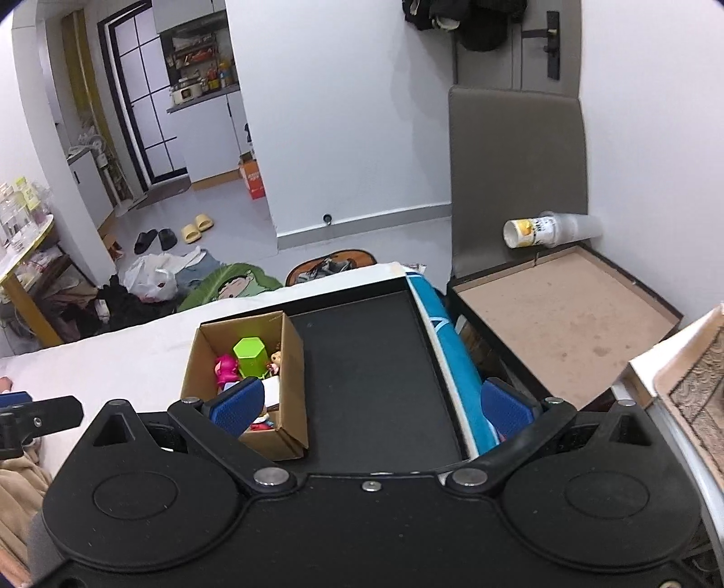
How far is the spot at pixel (480, 300) from me, looking through this camera (cm)?
64.4 cm from the camera.
Give me the difference in range between the spot at pixel (467, 68) and the spot at pixel (280, 301), the first being farther. Measure in cm.
Estimated 46.5 cm.
Farther one, the spot at pixel (472, 292) or the spot at pixel (254, 477)?
The spot at pixel (472, 292) lies farther out.
Check which of the spot at pixel (268, 392) and the spot at pixel (203, 167) is farther from the camera.
My answer is the spot at pixel (203, 167).
In three-dimensional space, how far apart are the spot at pixel (268, 392) and the spot at pixel (280, 301) (cm)?
Estimated: 23.9 cm.
How much is the distance from the spot at pixel (203, 167) to the spot at pixel (467, 68) (cm)?
Straight line: 219.2 cm.
